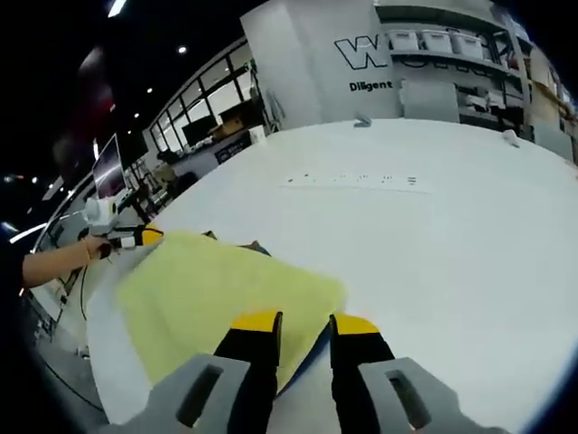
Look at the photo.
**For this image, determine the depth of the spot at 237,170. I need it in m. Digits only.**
0.579

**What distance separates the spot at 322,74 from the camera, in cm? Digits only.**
186.8

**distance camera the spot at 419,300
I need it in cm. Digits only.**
13.1

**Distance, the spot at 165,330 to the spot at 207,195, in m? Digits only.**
0.391

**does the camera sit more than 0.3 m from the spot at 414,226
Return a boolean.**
false

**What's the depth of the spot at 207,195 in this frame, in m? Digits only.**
0.481

